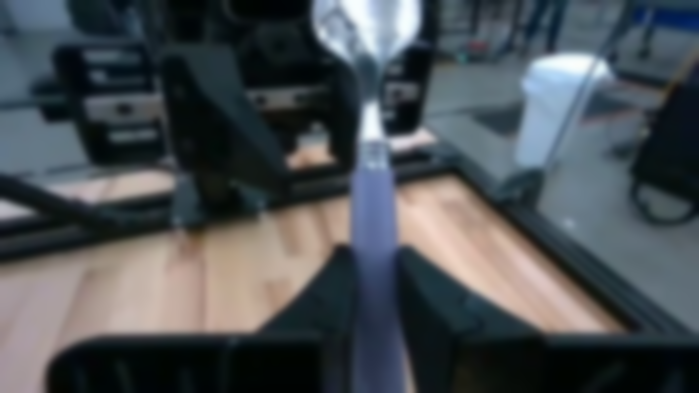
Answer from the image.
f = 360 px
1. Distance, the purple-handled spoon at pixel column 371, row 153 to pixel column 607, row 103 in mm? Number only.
3947
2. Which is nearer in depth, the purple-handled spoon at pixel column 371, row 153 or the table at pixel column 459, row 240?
purple-handled spoon
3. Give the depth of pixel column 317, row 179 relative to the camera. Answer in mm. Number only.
549
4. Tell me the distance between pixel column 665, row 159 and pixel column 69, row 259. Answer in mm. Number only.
2501
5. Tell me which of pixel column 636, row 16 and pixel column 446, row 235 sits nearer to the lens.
pixel column 446, row 235
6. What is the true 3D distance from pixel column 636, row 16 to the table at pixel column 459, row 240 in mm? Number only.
5143
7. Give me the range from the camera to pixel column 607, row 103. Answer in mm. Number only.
3164
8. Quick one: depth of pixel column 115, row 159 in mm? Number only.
169
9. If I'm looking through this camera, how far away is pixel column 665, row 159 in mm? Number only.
1862
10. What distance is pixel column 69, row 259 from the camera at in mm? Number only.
429
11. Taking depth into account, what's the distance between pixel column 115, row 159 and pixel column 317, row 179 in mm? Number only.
386
